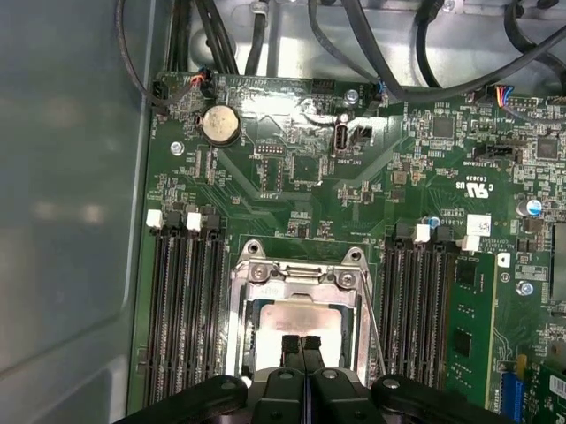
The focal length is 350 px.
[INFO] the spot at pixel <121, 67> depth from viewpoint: 164 millimeters
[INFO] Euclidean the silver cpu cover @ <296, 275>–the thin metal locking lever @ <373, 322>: 49 millimeters
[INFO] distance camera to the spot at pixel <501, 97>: 175 millimeters
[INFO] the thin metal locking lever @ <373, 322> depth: 187 millimeters
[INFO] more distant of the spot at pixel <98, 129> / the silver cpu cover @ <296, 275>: the silver cpu cover @ <296, 275>
